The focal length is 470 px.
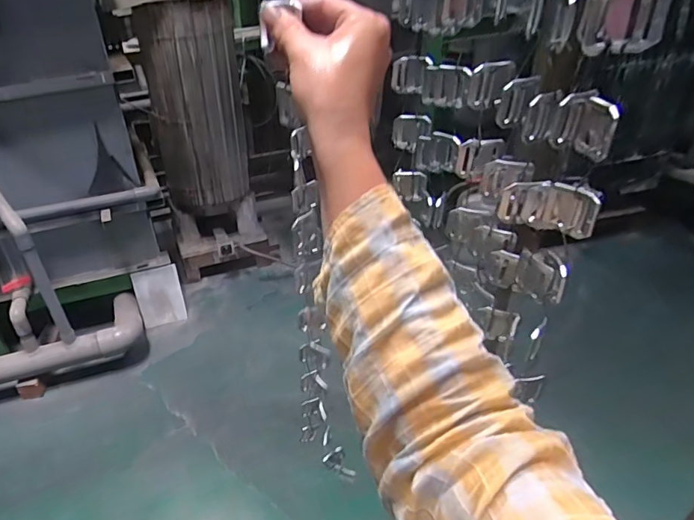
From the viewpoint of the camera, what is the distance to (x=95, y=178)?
188.1 cm

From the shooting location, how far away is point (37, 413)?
1.716 metres

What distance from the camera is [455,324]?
30.9 centimetres

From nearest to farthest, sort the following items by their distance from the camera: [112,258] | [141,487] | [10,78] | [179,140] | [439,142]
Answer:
[439,142]
[141,487]
[10,78]
[112,258]
[179,140]

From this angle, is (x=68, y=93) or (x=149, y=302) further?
(x=149, y=302)

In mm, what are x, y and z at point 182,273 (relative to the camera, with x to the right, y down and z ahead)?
(-964, 84, 2632)

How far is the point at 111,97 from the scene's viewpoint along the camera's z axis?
1793 mm

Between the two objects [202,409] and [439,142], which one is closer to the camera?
[439,142]

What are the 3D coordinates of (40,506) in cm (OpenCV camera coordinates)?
(-102.0, 82.0, 134.7)

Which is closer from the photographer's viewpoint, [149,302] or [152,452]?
[152,452]

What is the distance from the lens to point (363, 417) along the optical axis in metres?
0.313

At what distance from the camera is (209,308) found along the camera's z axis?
246.2 centimetres

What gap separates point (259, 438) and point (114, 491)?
0.535 m

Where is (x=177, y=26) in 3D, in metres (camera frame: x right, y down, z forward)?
(-0.743, -0.989, 2.078)

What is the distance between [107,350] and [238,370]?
1.903ft

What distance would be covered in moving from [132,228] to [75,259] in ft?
0.936

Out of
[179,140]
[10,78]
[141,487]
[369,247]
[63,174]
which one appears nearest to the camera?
[369,247]

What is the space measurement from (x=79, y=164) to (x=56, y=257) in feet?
1.349

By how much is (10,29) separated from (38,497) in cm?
160.2

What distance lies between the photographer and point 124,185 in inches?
77.68

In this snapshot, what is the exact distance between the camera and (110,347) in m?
1.893

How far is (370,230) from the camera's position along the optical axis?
1.022ft

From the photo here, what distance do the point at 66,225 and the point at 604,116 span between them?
205.2 centimetres
